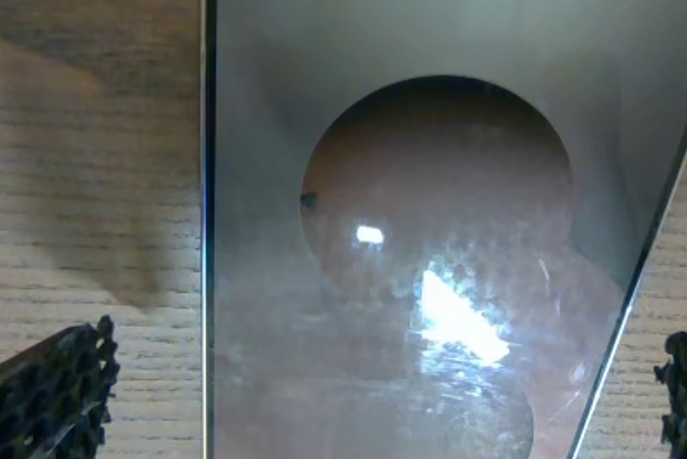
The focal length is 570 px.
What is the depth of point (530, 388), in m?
0.119
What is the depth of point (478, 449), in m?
0.126
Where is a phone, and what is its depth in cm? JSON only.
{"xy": [469, 14], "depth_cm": 8.6}
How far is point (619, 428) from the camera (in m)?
0.132
